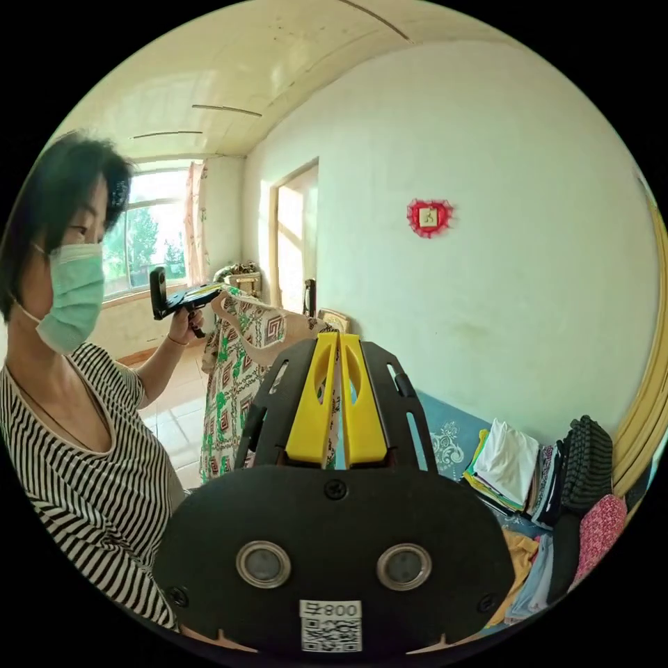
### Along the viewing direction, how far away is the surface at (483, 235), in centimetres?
about 82.0cm

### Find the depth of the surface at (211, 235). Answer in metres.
about 2.764m

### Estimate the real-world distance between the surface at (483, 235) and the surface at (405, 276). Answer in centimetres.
about 59.1cm

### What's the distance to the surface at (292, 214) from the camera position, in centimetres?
about 209.3cm

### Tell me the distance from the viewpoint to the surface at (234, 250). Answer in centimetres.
about 316.0cm

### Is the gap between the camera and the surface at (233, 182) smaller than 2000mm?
no

